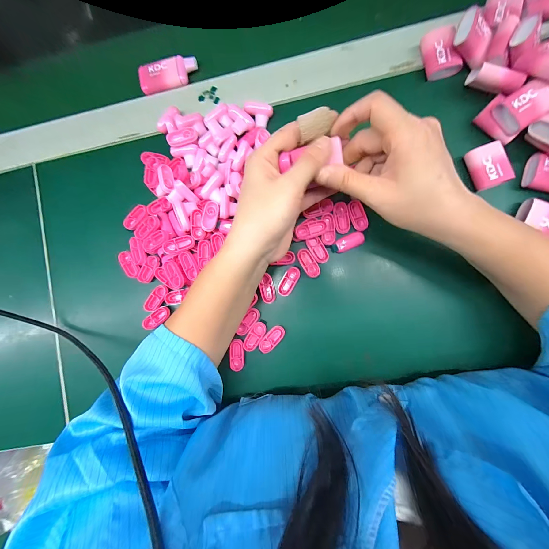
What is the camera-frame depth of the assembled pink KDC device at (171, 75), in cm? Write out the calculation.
Edges: (139, 82), (198, 67)
Real size across the line of sight ≈ 7.6 cm
Size in the image = √((198 - 139)² + (82 - 67)²) = 61 px
Focal length ≈ 240 px
Distance = focal length · real size / size in the image = 240 · 7.6 / 61 = 29.9 cm
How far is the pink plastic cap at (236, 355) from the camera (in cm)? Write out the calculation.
Edges: (236, 338), (237, 372)
Real size across the line of sight ≈ 3.8 cm
Size in the image = √((237 - 236)² + (372 - 338)²) = 34 px
Distance = focal length · real size / size in the image = 240 · 3.8 / 34 = 26.8 cm
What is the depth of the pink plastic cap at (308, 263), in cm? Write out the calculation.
Edges: (299, 250), (317, 277)
Real size across the line of sight ≈ 3.6 cm
Size in the image = √((317 - 299)² + (277 - 250)²) = 32 px
Distance = focal length · real size / size in the image = 240 · 3.6 / 32 = 27.0 cm
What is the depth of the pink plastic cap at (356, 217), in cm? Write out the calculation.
Edges: (352, 200), (363, 231)
Real size across the line of sight ≈ 3.6 cm
Size in the image = √((363 - 352)² + (231 - 200)²) = 33 px
Distance = focal length · real size / size in the image = 240 · 3.6 / 33 = 26.2 cm
